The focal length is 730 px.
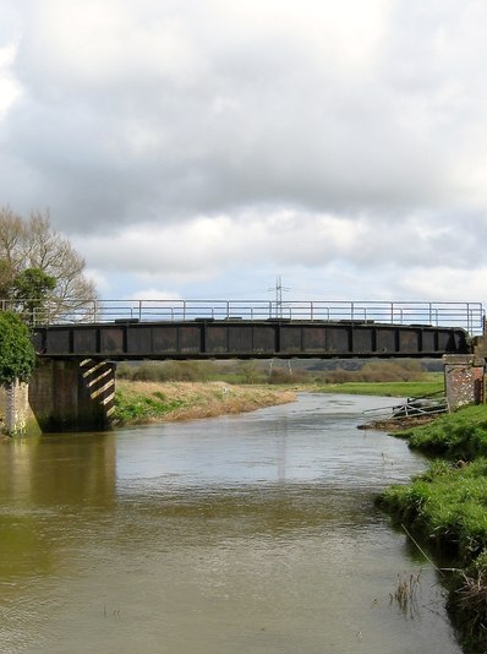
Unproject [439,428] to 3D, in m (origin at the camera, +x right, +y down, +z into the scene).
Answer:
(8.79, 4.52, 32.34)

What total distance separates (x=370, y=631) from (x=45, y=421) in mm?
36741

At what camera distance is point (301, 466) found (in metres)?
27.4

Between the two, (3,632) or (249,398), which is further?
(249,398)

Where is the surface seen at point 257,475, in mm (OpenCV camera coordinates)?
(485, 5101, 24924)

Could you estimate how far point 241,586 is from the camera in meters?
11.8

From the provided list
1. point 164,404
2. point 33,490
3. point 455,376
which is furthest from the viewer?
point 164,404

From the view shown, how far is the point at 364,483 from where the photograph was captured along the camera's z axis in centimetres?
2256

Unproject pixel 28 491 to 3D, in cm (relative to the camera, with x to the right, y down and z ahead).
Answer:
(-643, 493, 2194)

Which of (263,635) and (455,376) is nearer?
(263,635)

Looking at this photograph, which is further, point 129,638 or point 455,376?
point 455,376

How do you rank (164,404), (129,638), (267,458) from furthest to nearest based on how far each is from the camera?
(164,404) → (267,458) → (129,638)

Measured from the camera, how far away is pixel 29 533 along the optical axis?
52.8 feet

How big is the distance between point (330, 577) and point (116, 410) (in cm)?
4007

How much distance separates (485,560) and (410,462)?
55.1 feet

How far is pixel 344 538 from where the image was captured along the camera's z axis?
49.3 feet

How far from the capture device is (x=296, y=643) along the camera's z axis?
931 cm

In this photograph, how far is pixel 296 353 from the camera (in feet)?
145

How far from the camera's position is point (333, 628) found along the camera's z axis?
9.80m

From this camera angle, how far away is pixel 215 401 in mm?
64633

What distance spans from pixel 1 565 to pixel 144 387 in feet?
152

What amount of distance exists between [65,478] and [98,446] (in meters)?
10.9

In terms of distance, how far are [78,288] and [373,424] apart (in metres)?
27.8
